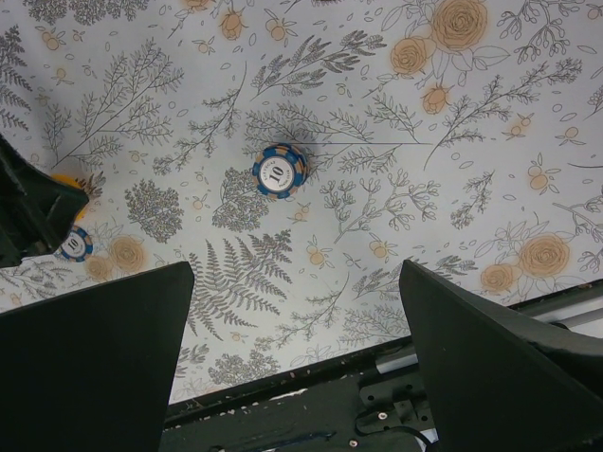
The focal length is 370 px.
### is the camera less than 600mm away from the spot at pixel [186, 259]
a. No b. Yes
b

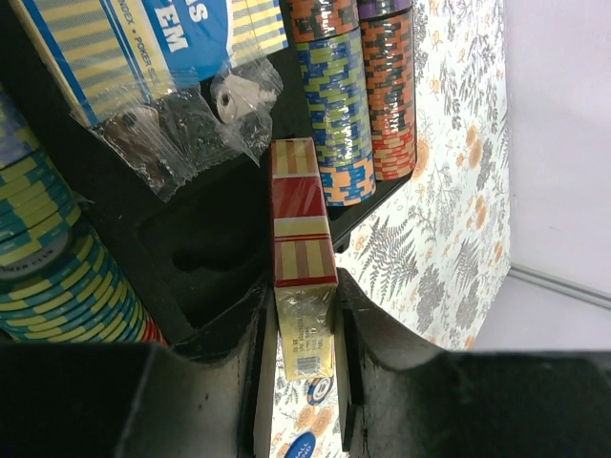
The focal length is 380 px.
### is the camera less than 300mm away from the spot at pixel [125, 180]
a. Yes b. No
a

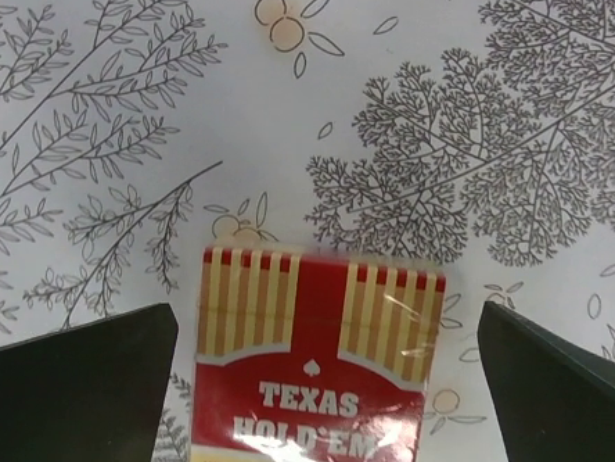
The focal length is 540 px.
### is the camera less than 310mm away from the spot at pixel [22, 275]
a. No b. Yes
b

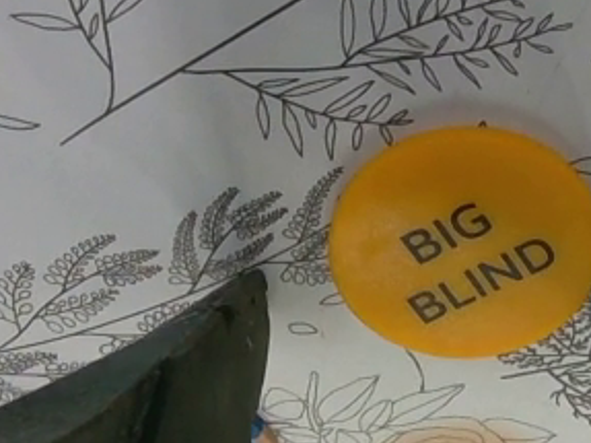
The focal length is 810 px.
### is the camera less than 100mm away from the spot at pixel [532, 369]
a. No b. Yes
a

